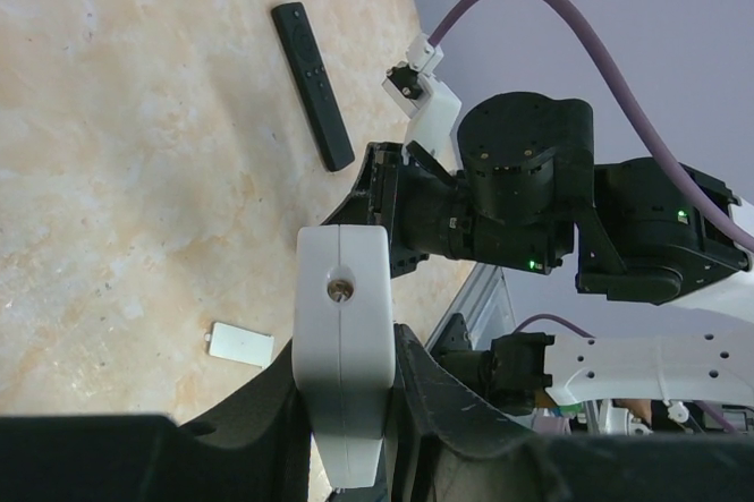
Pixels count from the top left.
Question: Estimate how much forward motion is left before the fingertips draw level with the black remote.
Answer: 12.7in

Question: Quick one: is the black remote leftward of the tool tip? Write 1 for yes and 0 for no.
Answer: 1

